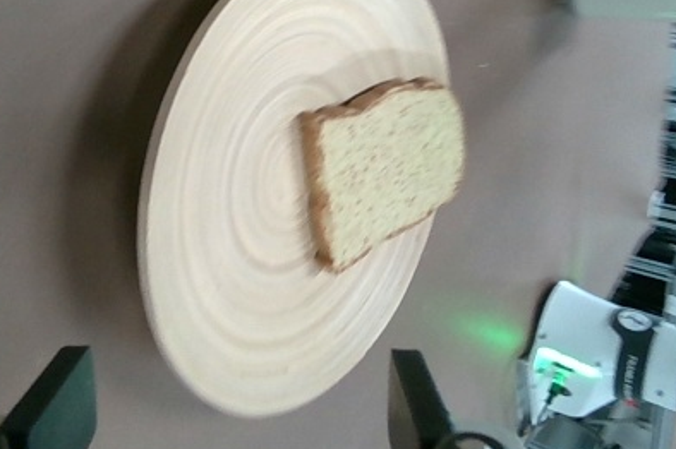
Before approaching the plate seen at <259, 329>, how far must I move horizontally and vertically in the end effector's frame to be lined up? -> Left: 0.4 cm and down: 7.3 cm.
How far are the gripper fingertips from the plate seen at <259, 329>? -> 26.0 cm.
